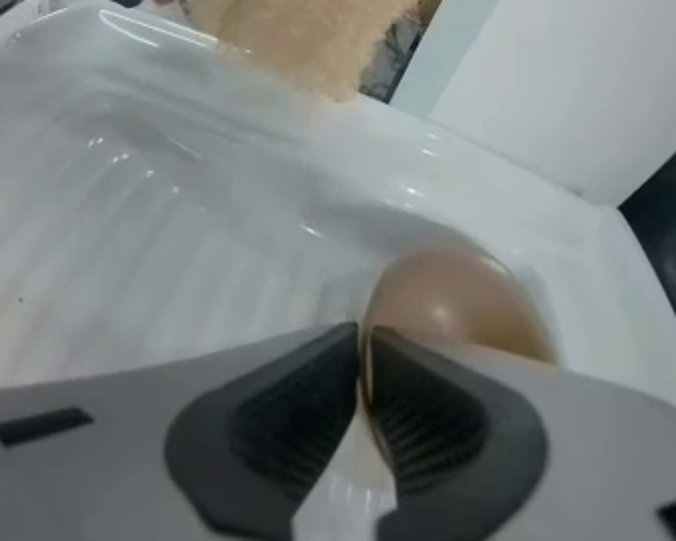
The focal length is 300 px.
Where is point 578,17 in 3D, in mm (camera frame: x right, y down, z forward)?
(160, -157, 116)

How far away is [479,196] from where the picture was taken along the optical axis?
0.183 meters

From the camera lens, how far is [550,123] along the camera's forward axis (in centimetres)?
18.9

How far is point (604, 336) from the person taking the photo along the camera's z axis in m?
0.154

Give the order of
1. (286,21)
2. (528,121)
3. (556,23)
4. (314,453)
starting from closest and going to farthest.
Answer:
(286,21) → (314,453) → (556,23) → (528,121)

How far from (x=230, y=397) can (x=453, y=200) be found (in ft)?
0.525

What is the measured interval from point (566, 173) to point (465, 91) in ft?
0.442

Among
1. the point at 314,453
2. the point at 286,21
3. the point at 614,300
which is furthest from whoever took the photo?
the point at 614,300

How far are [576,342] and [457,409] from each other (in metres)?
0.132

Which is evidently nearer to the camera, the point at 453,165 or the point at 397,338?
the point at 397,338

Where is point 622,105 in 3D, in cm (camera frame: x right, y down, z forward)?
(23.0, -11.7, 15.7)

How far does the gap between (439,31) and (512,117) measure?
147mm

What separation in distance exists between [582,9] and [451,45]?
0.353 feet

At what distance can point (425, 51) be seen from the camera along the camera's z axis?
0.918ft

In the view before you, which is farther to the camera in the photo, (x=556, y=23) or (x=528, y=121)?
(x=528, y=121)

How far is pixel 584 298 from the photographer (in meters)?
0.167

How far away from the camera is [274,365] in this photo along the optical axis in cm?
8.9

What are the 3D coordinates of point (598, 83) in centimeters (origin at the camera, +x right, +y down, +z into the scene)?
(19.8, -12.8, 15.0)

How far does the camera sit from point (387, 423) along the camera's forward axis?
11.6cm

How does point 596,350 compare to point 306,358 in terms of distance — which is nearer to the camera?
point 306,358

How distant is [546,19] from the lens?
4.90 inches

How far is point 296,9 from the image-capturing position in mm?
76

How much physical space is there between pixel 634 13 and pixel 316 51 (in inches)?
8.98
